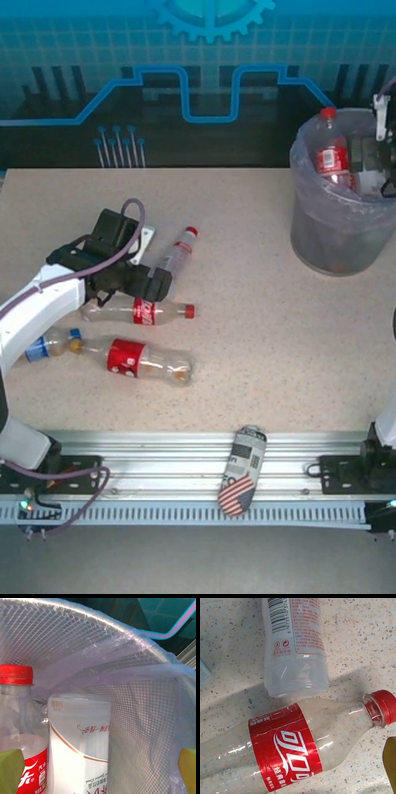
Q: Alignment to the red-labelled bottle located at (283, 748), two components please: lateral and vertical. Give it in millimeters. Roughly is fine. Answer in a sentence.
A: Centering the claw on the red-labelled bottle located at (283, 748) means moving it 6 mm right and 53 mm down.
Q: Please state the horizontal and vertical adjustment that aligns the gripper's axis with the white-labelled bottle located at (291, 618). Give it in millimeters. Roughly is fine. Answer in a sentence.
A: You point straight at the white-labelled bottle located at (291, 618) after moving 13 mm right and 28 mm up.
Q: What's the along-axis gap between the gripper tips and the red-labelled bottle located at (283, 748)? Give it in millimeters. Roughly is fine. Answer in a sentence.
A: In the pointing direction, the distance still to close between the jaws and the red-labelled bottle located at (283, 748) is 48 mm.
Q: How far forward must the end effector still travel before its fingertips draw even with the white-labelled bottle located at (291, 618)? Give it in millimeters. Roughly is fine. Answer in a sentence.
A: The white-labelled bottle located at (291, 618) lies ahead of the gripper tips, along the gripper axis, by 110 mm.
